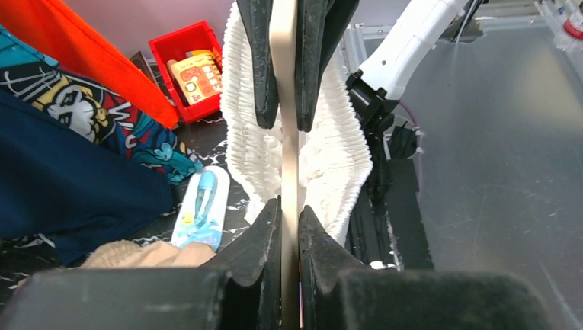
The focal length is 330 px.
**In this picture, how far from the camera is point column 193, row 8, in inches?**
I'd say 25.8 in.

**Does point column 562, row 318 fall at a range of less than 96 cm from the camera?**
Yes

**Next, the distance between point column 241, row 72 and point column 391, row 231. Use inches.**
16.5 in or so.

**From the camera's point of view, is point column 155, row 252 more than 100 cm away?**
No

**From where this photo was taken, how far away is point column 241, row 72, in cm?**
18.2 cm or so.

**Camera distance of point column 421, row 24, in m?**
0.417 m, roughly.

